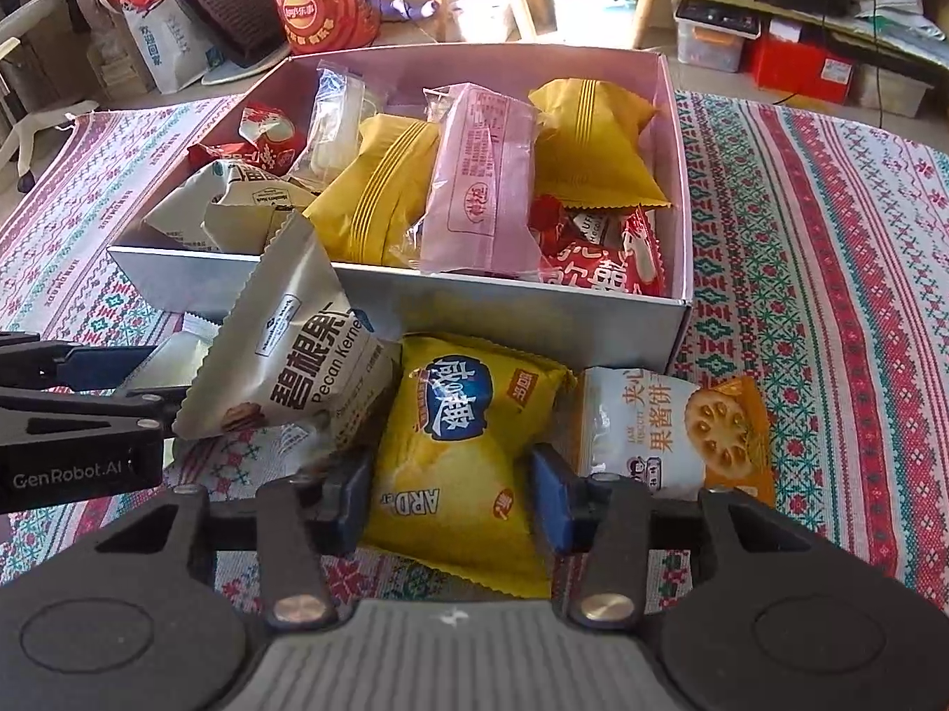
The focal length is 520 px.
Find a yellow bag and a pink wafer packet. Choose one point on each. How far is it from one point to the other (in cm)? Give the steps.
Yellow bag: at (470, 408), depth ≈ 14.7 cm
Pink wafer packet: at (474, 224), depth ≈ 16.4 cm
Gap in the image plane ≈ 5.6 cm
Depth gap = 16.4 - 14.7 = 1.7 cm
Total distance = sqrt(gap in the image plane^2 + depth gap^2) = sqrt(5.6^2 + 1.7^2) = 5.9 cm
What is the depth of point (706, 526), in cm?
7.6
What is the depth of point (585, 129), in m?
0.202
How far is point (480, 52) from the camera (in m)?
0.281
